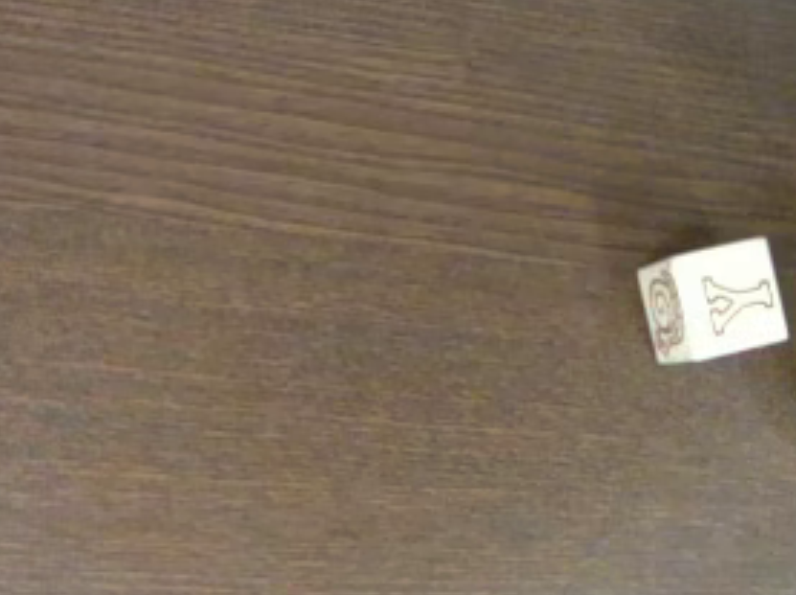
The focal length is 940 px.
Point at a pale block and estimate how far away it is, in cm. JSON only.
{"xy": [711, 288], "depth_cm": 26.3}
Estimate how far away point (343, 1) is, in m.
0.28
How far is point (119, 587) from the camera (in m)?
0.27
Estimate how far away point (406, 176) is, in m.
0.28
